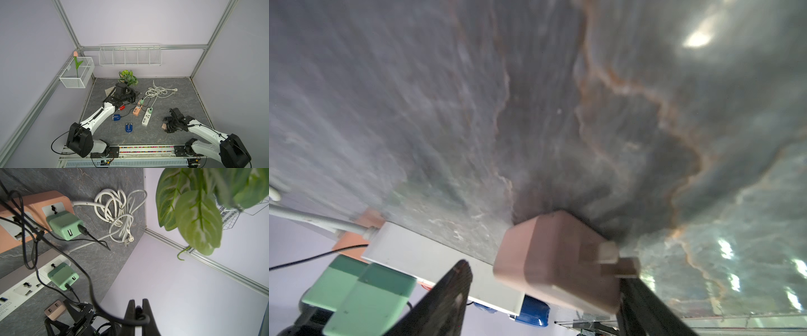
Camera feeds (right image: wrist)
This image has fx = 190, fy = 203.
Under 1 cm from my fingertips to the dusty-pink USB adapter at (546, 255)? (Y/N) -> N
